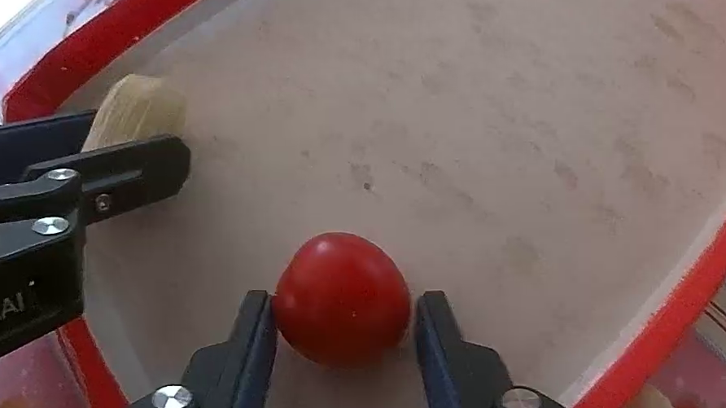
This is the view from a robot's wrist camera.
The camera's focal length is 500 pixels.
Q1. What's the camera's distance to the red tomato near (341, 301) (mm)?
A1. 107

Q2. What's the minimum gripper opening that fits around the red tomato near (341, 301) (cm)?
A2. 3.2

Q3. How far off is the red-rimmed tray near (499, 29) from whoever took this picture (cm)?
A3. 16.9

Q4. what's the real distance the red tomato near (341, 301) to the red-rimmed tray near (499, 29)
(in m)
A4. 0.116

